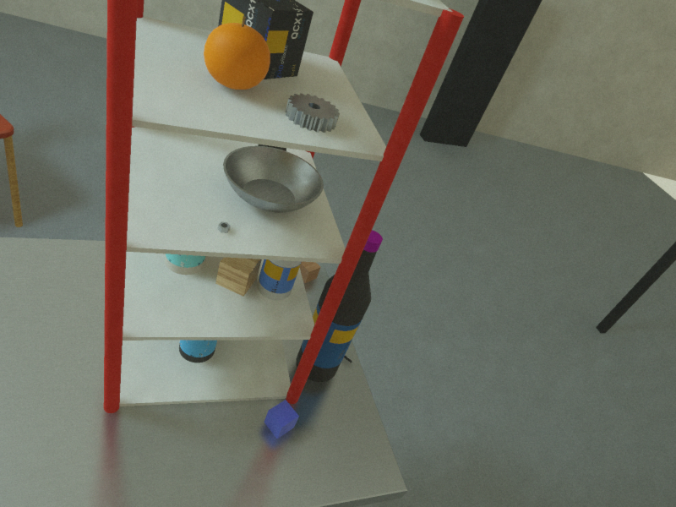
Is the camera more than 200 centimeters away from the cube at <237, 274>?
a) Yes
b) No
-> b
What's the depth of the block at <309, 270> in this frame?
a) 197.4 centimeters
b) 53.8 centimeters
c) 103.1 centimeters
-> c
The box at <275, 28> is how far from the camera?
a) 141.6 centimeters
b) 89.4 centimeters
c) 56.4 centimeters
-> c
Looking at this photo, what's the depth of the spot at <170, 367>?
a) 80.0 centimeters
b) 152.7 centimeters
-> a
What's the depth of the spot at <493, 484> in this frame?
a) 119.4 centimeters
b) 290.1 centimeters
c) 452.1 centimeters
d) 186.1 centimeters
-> d
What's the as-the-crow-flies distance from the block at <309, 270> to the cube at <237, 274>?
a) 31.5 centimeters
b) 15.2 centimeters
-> a
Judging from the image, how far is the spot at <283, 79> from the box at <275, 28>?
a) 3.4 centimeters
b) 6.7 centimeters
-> b
